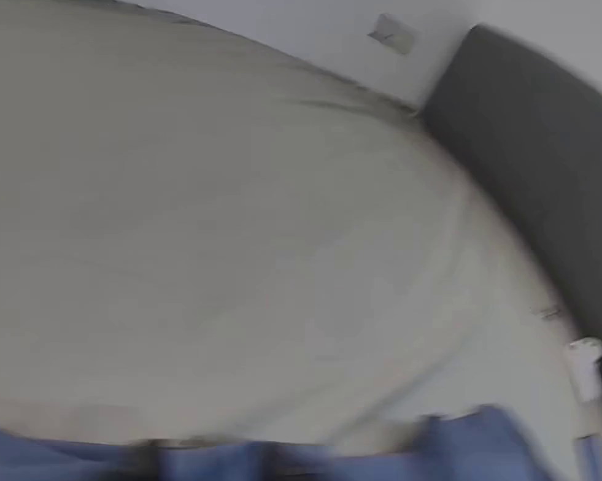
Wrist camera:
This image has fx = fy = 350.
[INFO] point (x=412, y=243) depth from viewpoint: 0.49 m
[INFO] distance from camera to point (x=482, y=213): 0.85 m
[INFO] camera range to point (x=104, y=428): 0.15 m
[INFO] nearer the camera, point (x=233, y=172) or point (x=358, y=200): point (x=233, y=172)
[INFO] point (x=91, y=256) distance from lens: 0.23 m
